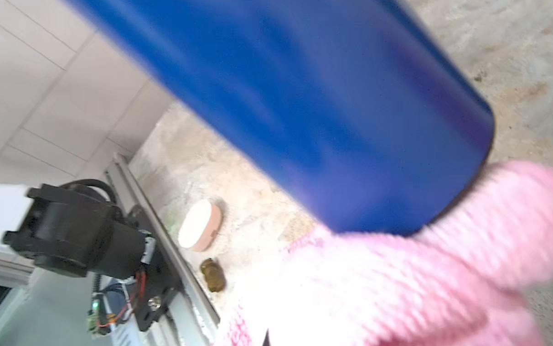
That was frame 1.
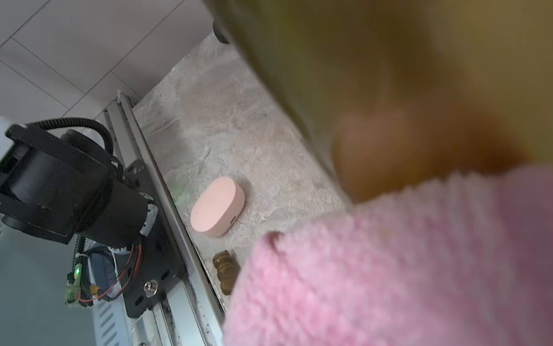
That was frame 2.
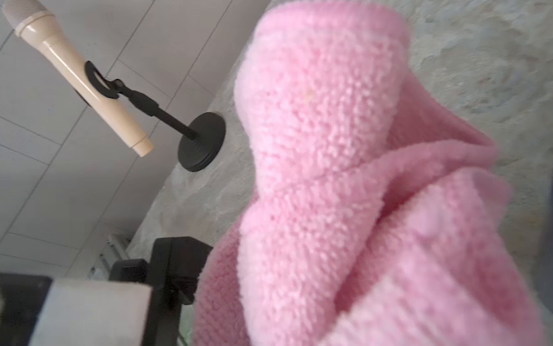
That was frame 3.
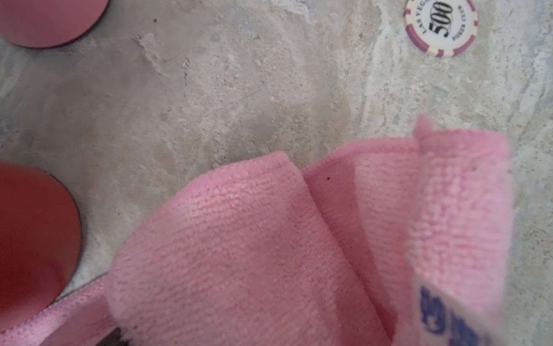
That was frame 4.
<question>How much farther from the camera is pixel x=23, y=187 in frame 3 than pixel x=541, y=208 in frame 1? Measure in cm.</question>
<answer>49.2 centimetres</answer>
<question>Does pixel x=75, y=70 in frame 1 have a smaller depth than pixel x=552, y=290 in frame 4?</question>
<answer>no</answer>
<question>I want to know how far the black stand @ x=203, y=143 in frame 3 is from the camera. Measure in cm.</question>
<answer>around 58.7 centimetres</answer>
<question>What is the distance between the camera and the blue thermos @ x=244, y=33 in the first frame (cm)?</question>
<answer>around 5.8 centimetres</answer>
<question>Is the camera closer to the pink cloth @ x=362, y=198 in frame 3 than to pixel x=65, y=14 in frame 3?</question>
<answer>yes</answer>
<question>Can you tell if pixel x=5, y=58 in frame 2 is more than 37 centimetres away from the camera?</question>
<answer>yes</answer>
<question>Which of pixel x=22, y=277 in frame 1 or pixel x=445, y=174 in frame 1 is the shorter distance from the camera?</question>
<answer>pixel x=445, y=174 in frame 1</answer>
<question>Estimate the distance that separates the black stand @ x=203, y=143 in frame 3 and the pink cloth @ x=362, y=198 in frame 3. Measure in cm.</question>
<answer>around 55.1 centimetres</answer>
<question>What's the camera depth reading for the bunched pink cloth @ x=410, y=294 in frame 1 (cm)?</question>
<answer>around 5.8 centimetres</answer>
